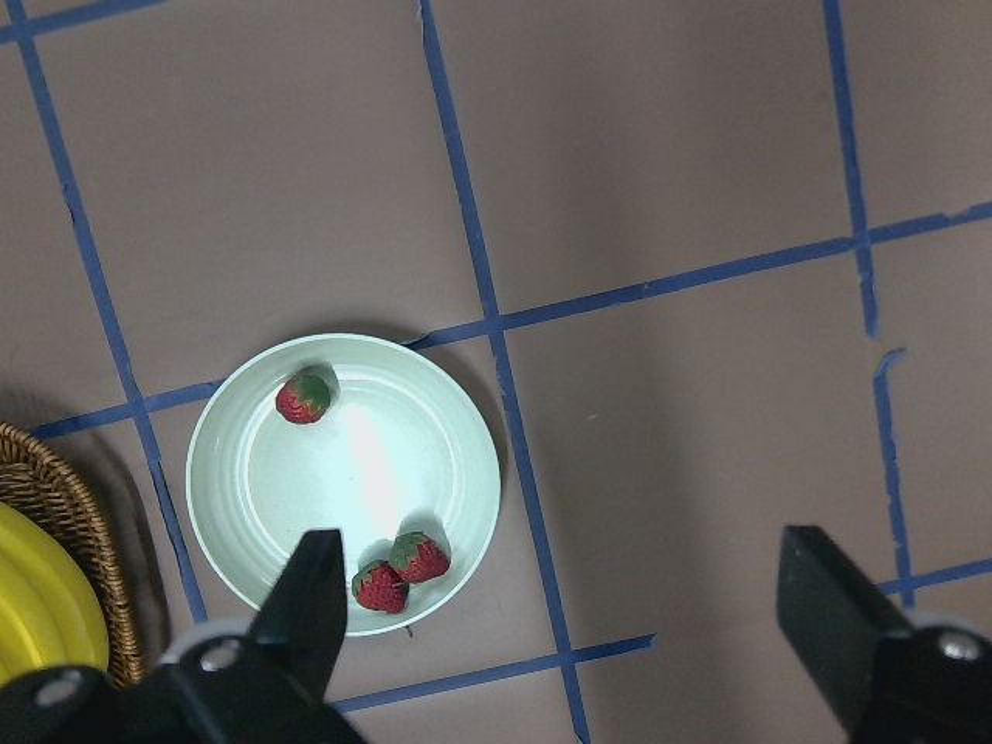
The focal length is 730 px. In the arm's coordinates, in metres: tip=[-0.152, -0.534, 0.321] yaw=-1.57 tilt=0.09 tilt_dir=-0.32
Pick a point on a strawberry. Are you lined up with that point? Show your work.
Strawberry: pixel (419, 558)
Where the gripper would land: (524, 370)
Gap right in the image: about -0.068 m
Gap up in the image: about -0.115 m
Image right, in the arm's axes = (cos(yaw), sin(yaw)) = (cos(-1.57), sin(-1.57)) = (0.001, -1.000)
Image up, in the arm's axes = (-sin(yaw), cos(yaw)) = (1.000, 0.001)
Move = gap right * image right + gap up * image up = -0.068 * (0.001, -1.000) + (-0.115) * (1.000, 0.001) = (-0.115, 0.068) m
New position = tip + move = (-0.152, -0.534) + (-0.115, 0.068) = (-0.267, -0.466) m
Length of the move = sqrt((-0.115)^2 + 0.068^2) = 0.134 m
Lined up (within 0.02 m)? 0.134 >= 0.02, so no
